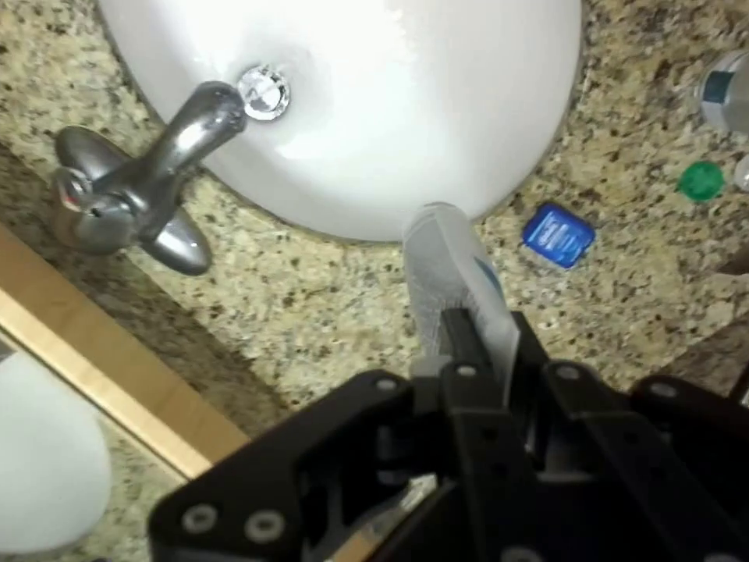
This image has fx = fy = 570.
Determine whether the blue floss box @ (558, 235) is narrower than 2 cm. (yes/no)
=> no
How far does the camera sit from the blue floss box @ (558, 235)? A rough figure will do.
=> about 48 cm
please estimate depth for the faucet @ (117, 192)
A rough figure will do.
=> about 43 cm
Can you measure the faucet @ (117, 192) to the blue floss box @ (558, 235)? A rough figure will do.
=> about 35 cm
